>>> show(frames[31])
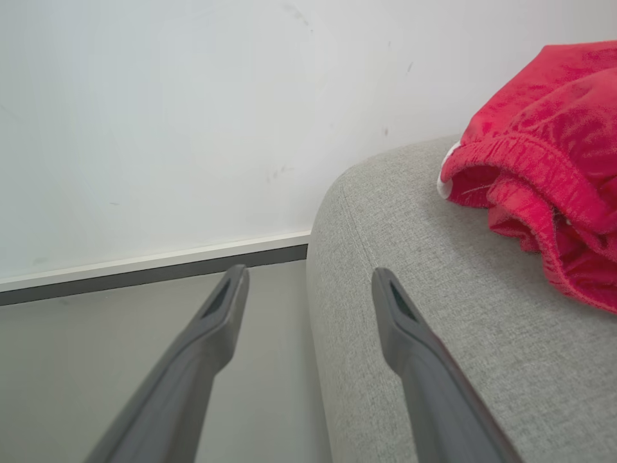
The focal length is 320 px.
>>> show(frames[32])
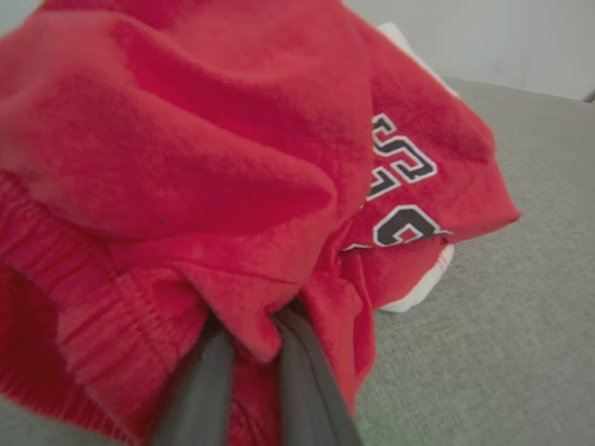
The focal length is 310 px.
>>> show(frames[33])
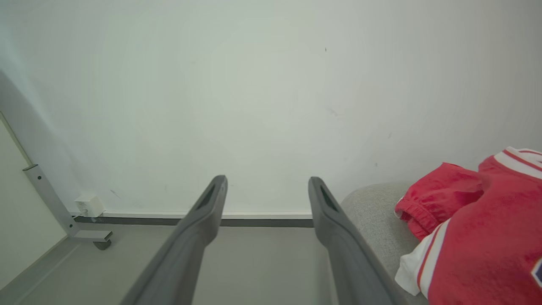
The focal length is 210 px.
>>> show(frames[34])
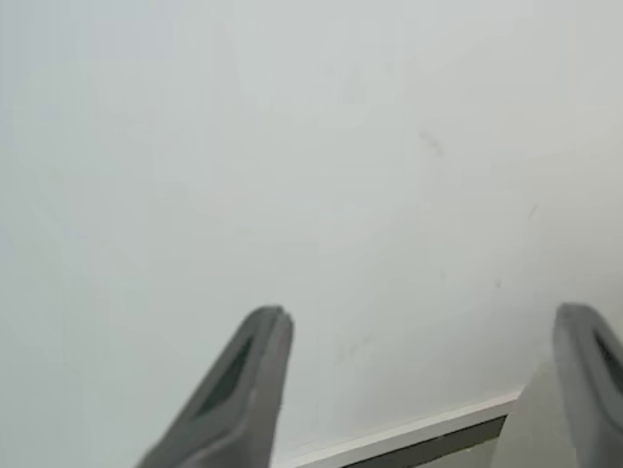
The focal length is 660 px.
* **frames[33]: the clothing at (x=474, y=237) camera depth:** 17.0 centimeters
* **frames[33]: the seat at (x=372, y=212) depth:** 34.8 centimeters
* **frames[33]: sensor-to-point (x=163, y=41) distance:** 55.8 centimeters
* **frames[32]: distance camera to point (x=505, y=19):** 53.1 centimeters
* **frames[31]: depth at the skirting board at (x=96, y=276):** 62.8 centimeters
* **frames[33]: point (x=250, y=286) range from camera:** 61.1 centimeters
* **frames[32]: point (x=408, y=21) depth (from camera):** 48.6 centimeters
